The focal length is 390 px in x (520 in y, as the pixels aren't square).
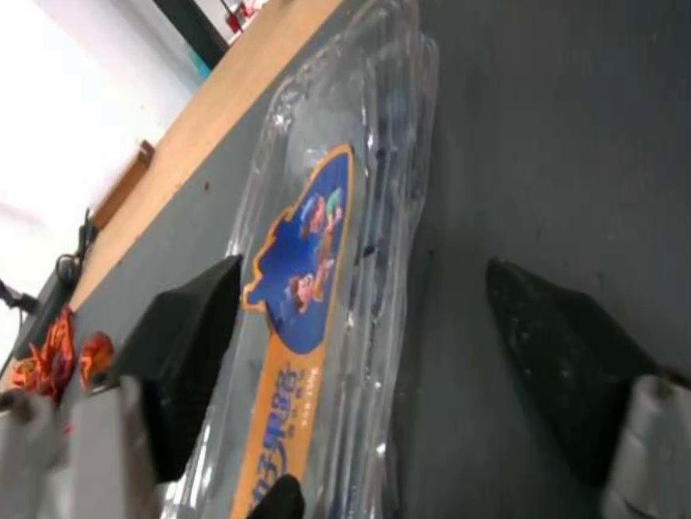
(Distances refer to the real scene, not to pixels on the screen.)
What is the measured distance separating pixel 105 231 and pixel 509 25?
2.184ft

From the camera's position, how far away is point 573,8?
0.162 metres

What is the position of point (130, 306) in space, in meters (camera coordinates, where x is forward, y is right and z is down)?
(0.382, -0.218, 0.036)

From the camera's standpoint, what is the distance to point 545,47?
0.534ft

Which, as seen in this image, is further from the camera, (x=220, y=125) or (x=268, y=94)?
(x=220, y=125)

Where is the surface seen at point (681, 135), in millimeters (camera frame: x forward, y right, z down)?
(114, 97, -27)

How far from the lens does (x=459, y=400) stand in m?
0.125

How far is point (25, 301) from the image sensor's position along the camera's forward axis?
2.056ft

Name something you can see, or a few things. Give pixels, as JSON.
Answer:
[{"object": "lid", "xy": [306, 292]}]

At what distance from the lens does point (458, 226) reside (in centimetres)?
15.3

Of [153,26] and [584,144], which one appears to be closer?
[584,144]

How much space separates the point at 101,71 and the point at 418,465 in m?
0.670

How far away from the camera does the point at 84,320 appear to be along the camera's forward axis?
1.574ft

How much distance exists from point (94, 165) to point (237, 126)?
38.5cm

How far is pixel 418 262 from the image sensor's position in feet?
0.522

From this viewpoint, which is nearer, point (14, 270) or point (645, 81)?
point (645, 81)

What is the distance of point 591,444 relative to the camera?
89 mm

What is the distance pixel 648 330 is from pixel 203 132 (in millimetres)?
468
